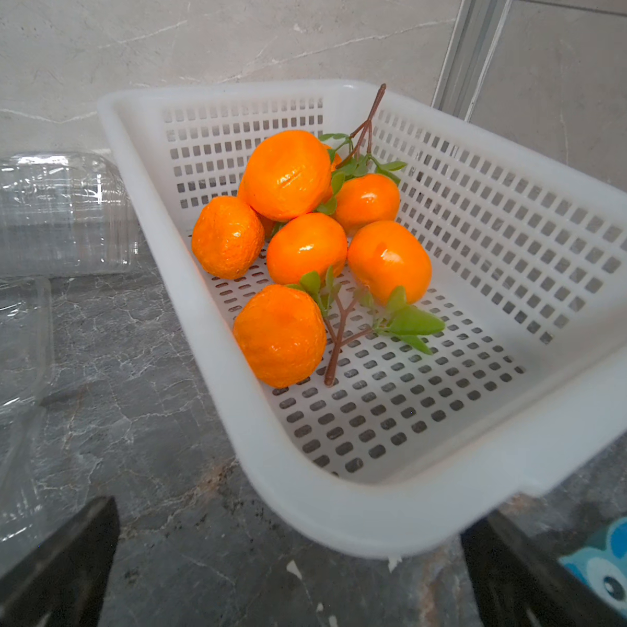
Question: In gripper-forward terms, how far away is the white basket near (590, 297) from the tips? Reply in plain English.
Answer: I'd say 13.8 cm.

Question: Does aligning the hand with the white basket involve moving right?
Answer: yes

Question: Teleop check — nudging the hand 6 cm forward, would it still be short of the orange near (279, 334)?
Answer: yes

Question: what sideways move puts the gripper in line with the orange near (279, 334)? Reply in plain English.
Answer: Approximately 1.0 cm left.

